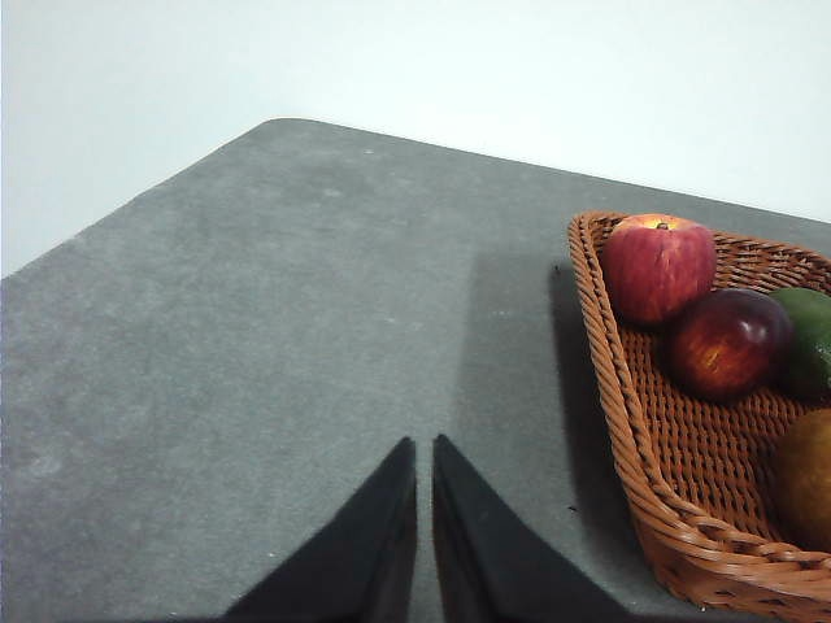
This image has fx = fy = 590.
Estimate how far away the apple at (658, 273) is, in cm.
38.2
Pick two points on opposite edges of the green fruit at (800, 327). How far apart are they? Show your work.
Physical span: about 6.9 cm
Opposite edges: (800, 288), (800, 399)
Span in the image = 399 - 288 = 111 px
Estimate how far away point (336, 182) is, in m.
0.571
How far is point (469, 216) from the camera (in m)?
0.547
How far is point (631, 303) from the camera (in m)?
0.377
